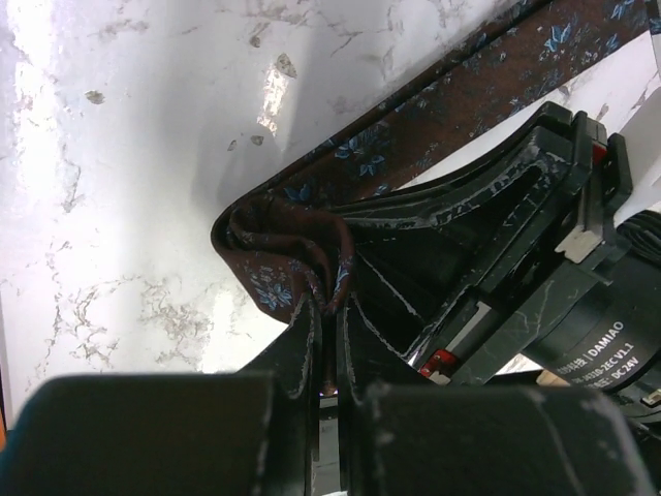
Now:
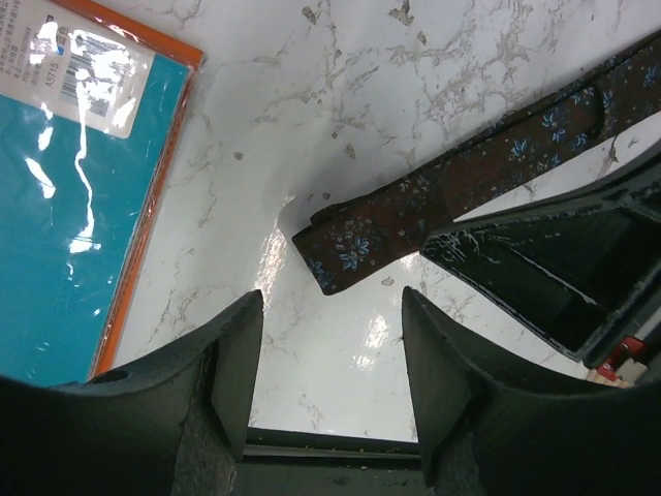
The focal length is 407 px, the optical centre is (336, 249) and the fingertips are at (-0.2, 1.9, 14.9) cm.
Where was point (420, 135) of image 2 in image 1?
[401, 25]
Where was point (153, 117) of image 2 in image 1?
out of view
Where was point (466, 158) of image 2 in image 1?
[474, 68]
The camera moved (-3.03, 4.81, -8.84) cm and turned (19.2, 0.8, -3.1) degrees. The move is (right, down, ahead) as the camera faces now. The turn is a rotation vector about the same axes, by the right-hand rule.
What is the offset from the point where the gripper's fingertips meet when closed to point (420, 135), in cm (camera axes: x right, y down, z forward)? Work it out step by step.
In image 1: (401, 25)
Lens distortion: small
Without the rotation = (401, 25) rotated by (-19.2, -0.8, 3.1) degrees = (396, 183)
Shift in y = 183 - 135 = 48 px
Pixels from centre = 183 - 249 = -66 px
Depth = (focal length * move down - pixels from centre * move ahead) / shift = (407 * 4.81 - (-66) * (-8.84)) / 48 = (1957.67 - 583.44) / 48 = 1374.23 / 48 = 28.6 cm
Right of the camera = (x - centre x) * depth / focal length = (420 - 336) * 28.6 / 407 = 5.9 cm
Down from the camera = (y - centre y) * depth / focal length = (135 - 249) * 28.6 / 407 = -8.0 cm
Offset = (right, down, depth) - fingertips = (5.9, -8.0, 28.6) - (-0.2, 1.9, 14.9) = (6.1, -9.9, 13.7) cm
Is that point where the fingertips would close? no
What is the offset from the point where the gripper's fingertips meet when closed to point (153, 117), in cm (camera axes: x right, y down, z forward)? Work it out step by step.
In image 1: out of view, so can't triangulate
Estimated depth ~ 18.5 cm
Right of the camera = (x - centre x) * depth / focal length = (153 - 336) * 18.5 / 407 = -8.3 cm
Down from the camera = (y - centre y) * depth / focal length = (117 - 249) * 18.5 / 407 = -6.0 cm
Offset = (right, down, depth) - fingertips = (-8.3, -6.0, 18.5) - (-0.2, 1.9, 14.9) = (-8.1, -7.9, 3.6) cm
Is that point where the fingertips would close? no
